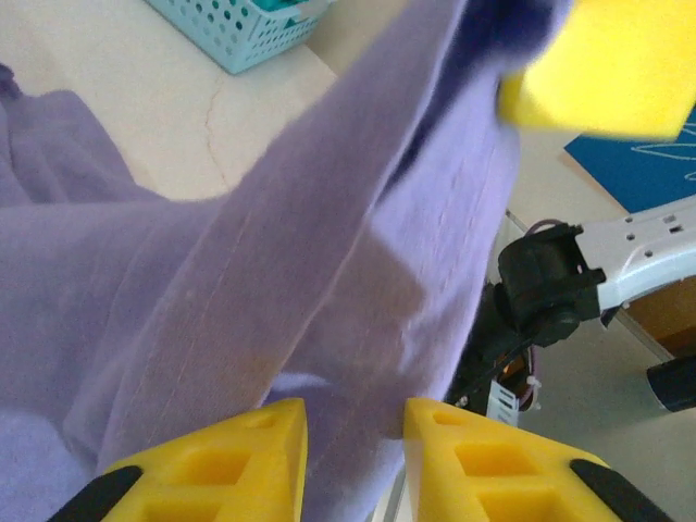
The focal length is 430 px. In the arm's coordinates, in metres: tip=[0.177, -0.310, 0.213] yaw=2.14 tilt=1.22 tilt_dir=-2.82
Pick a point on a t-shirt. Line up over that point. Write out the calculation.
T-shirt: pixel (327, 240)
Going straight down, the gripper lands at: (352, 421)
Error right in the picture ≈ -0.024 m
Error up in the picture ≈ 0.020 m
Picture right, in the arm's axes = (cos(yaw), sin(yaw)) = (cos(2.14), sin(2.14)) = (-0.539, 0.842)
Picture up, in the arm's axes = (-sin(yaw), cos(yaw)) = (-0.842, -0.539)
Move = error right × picture right + error up × picture up = -0.024 × (-0.539, 0.842) + 0.020 × (-0.842, -0.539) = (-0.004, -0.031) m
Target = tip + move = (0.177, -0.310) + (-0.004, -0.031) = (0.173, -0.341) m
Length of the move = √((-0.004)² + (-0.031)²) = 0.031 m
Lined up before moving (within 0.02 m)? 0.031 ≥ 0.02, so no
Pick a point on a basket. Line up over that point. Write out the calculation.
Basket: pixel (234, 33)
Going straight down, the gripper lands at: (352, 421)
Error right in the picture ≈ -0.053 m
Error up in the picture ≈ 0.420 m
Picture right, in the arm's axes = (cos(yaw), sin(yaw)) = (cos(2.14), sin(2.14)) = (-0.539, 0.842)
Picture up, in the arm's axes = (-sin(yaw), cos(yaw)) = (-0.842, -0.539)
Move = error right × picture right + error up × picture up = -0.053 × (-0.539, 0.842) + 0.420 × (-0.842, -0.539) = (-0.325, -0.271) m
Target = tip + move = (0.177, -0.310) + (-0.325, -0.271) = (-0.148, -0.581) m
Length of the move = √((-0.325)² + (-0.271)²) = 0.423 m
Lined up before moving (within 0.02 m)? 0.423 ≥ 0.02, so no
